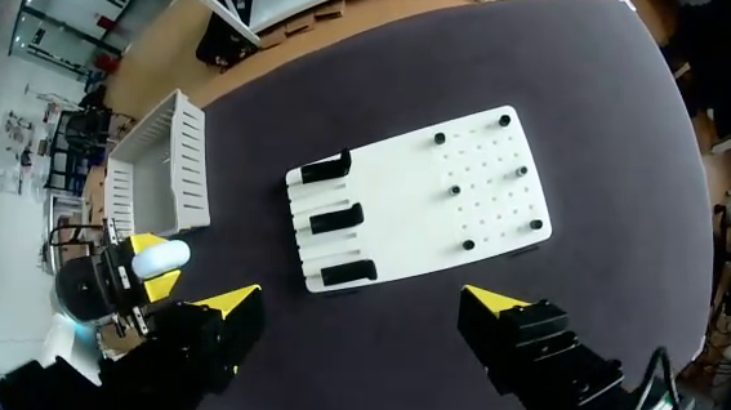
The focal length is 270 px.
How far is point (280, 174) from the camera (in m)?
0.358
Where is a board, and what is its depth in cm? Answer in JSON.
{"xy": [489, 186], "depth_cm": 27.9}
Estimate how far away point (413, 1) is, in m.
1.152
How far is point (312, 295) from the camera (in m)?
0.327
